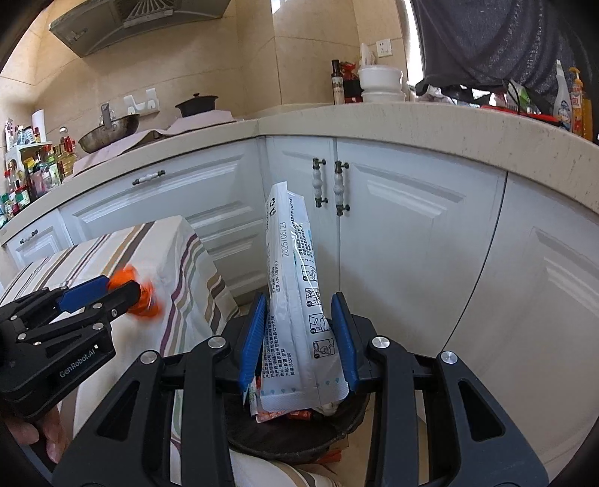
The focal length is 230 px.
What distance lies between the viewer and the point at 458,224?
26.4cm

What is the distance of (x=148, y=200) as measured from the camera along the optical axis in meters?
0.635

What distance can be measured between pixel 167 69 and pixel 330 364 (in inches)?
55.78

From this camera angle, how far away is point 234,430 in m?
0.266

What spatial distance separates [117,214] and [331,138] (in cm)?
70.1

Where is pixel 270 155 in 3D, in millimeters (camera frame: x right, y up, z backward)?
(-101, 298, -754)

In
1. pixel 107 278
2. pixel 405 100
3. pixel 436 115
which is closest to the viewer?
pixel 107 278

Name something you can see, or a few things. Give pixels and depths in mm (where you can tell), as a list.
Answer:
- white packet [296,284]: 111 mm
- bin [284,441]

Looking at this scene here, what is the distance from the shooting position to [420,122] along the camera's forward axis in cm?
23.3

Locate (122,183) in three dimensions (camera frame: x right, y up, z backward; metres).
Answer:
(-0.571, 0.186, -0.562)

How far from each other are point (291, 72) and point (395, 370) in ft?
3.214

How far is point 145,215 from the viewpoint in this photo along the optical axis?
0.647m

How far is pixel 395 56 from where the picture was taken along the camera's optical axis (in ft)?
2.216

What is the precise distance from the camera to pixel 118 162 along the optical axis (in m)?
0.520

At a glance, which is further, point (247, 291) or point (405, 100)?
point (247, 291)

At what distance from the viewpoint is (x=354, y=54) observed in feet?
2.626

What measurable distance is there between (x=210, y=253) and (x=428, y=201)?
763mm

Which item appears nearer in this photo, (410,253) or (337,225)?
(410,253)
